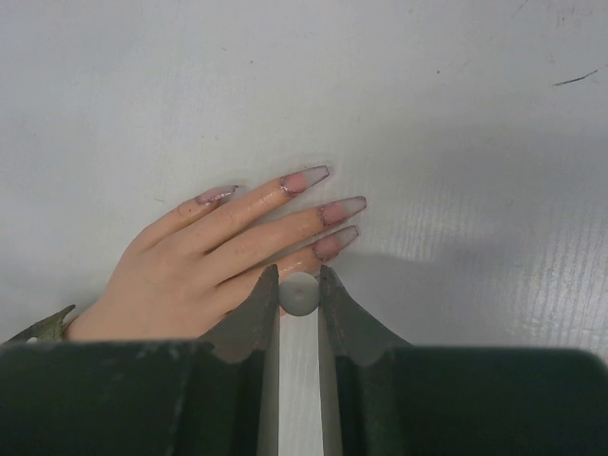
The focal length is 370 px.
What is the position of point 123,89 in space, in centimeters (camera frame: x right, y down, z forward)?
(-13.3, -10.5, 26.9)

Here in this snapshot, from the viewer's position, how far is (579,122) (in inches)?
5.64

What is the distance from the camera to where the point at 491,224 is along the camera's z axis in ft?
0.52

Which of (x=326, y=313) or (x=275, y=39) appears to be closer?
(x=326, y=313)

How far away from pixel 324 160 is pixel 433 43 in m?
0.07

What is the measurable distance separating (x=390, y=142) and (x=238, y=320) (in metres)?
0.12

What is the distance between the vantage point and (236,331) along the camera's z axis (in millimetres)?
85

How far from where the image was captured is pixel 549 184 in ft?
0.48

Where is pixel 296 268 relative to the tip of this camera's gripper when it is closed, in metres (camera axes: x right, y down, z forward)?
(-0.003, 0.000, 0.036)

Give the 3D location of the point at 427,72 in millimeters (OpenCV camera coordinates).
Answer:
(56, -74, 170)

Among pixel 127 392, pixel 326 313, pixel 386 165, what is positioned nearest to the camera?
pixel 127 392

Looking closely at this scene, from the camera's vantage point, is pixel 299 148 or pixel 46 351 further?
pixel 299 148

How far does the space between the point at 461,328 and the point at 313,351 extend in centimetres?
7.5

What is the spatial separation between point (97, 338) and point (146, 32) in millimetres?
209

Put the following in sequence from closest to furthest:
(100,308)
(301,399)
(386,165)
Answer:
(386,165)
(301,399)
(100,308)

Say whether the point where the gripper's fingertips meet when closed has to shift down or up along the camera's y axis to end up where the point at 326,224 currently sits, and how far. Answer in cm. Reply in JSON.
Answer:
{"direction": "up", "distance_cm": 2.2}

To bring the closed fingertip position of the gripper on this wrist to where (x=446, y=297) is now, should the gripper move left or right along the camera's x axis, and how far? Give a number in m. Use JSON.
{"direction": "right", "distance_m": 0.065}

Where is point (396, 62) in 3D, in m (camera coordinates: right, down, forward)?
(0.044, -0.082, 0.177)

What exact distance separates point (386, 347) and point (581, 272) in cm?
11.5

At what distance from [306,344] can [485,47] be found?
16.4cm

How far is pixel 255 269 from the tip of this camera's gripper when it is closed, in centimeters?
5.1

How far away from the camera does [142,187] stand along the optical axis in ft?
0.85

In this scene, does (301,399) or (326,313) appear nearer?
(326,313)

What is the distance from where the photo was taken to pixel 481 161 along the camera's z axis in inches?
6.27

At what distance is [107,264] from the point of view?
276 millimetres

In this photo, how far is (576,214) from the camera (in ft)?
0.47

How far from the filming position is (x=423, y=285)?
0.559ft
